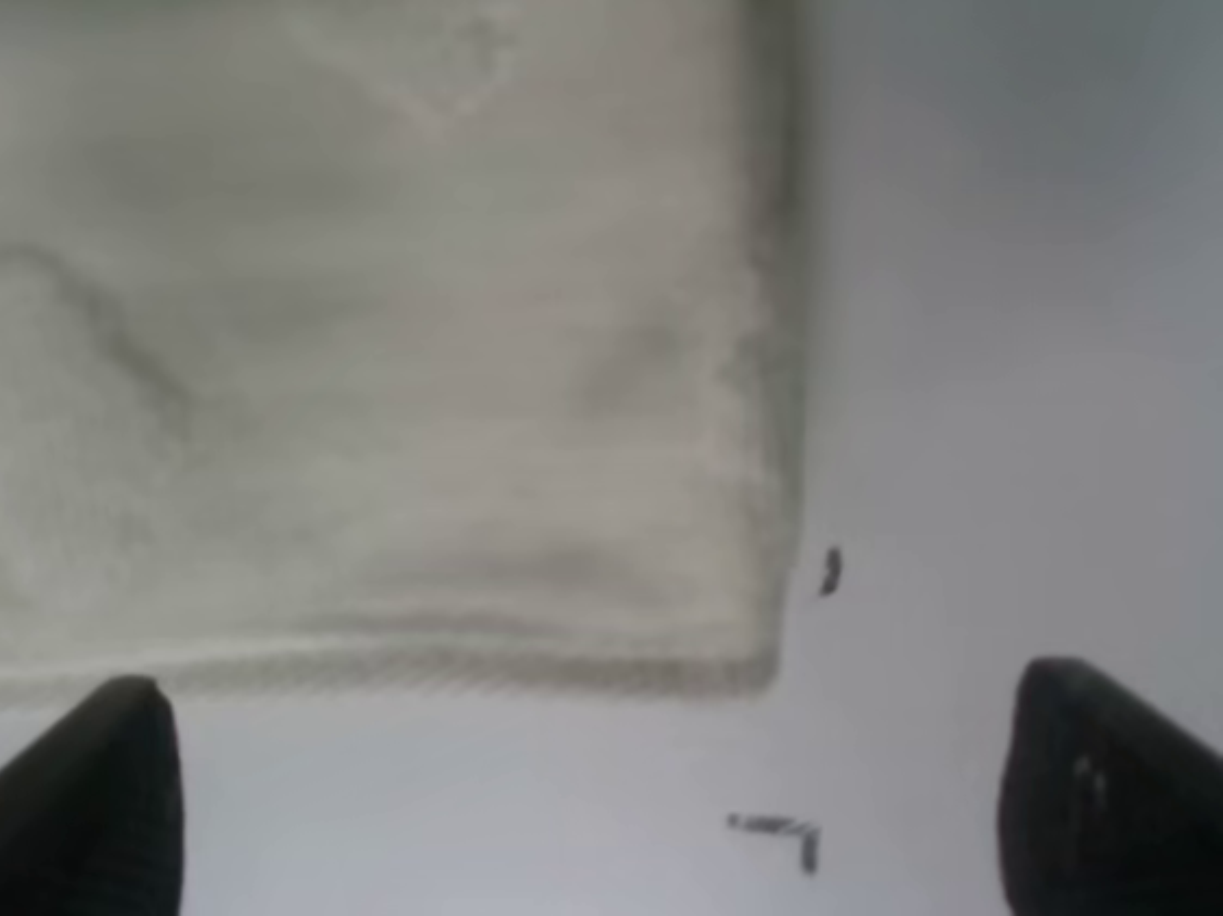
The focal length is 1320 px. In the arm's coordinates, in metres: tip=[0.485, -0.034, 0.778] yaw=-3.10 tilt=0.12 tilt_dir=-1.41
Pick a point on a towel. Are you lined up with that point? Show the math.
Towel: pixel (377, 307)
Going straight down, the gripper lands at: (569, 569)
Gap right in the picture ≈ -0.023 m
Gap up in the picture ≈ 0.032 m
Picture right, in the arm's axes = (cos(yaw), sin(yaw)) = (cos(-3.10), sin(-3.10)) = (-0.999, -0.042)
Picture up, in the arm's axes = (-sin(yaw), cos(yaw)) = (0.042, -0.999)
Move = gap right × picture right + gap up × picture up = -0.023 × (-0.999, -0.042) + 0.032 × (0.042, -0.999) = (0.024, -0.031) m
Goal = tip + move = (0.485, -0.034) + (0.024, -0.031) = (0.509, -0.065) m
Distance to move = √(0.024² + (-0.031)²) = 0.039 m
Lined up (within 0.02 m)? 0.039 ≥ 0.02, so no
